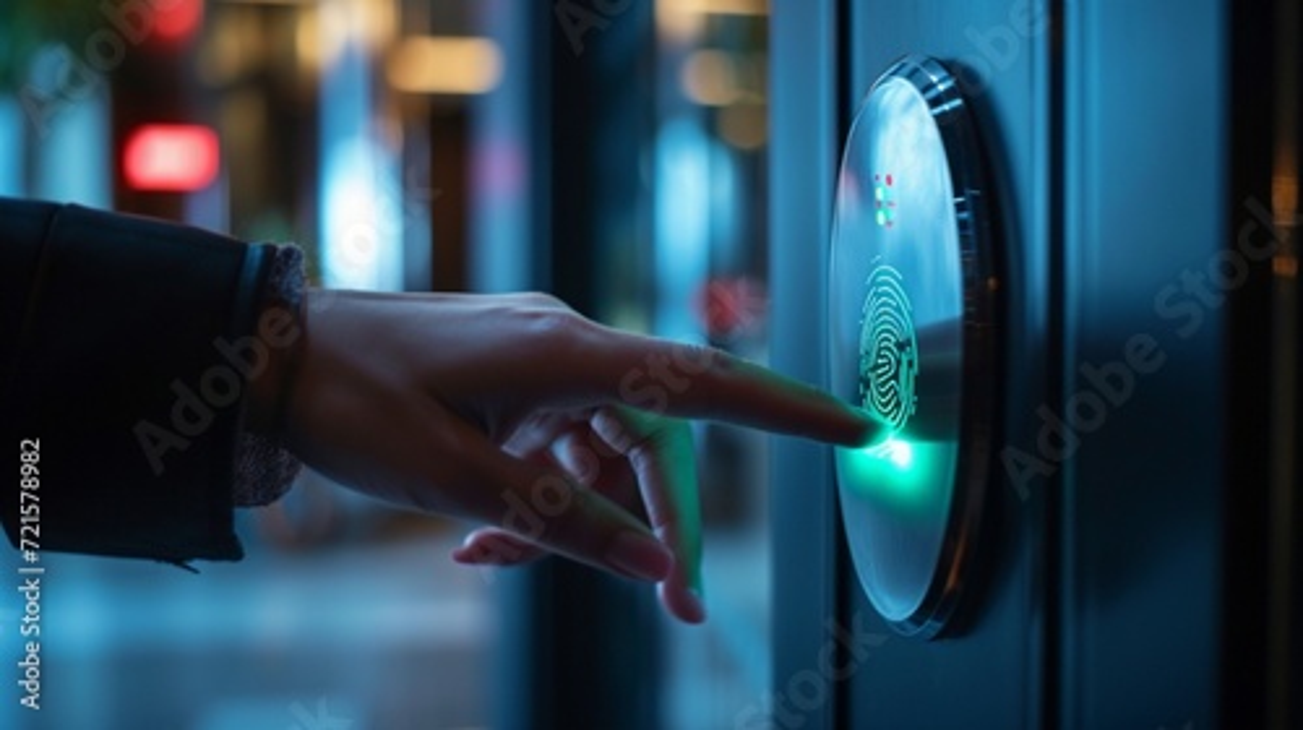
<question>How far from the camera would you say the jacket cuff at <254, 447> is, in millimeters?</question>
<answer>roughly 659mm</answer>
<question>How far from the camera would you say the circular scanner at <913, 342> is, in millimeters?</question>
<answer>roughly 598mm</answer>
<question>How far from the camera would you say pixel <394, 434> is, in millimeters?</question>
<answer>roughly 614mm</answer>
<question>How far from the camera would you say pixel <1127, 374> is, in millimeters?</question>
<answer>roughly 503mm</answer>
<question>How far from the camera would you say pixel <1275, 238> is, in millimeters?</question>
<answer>roughly 466mm</answer>
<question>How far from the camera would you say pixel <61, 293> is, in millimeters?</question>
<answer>roughly 625mm</answer>
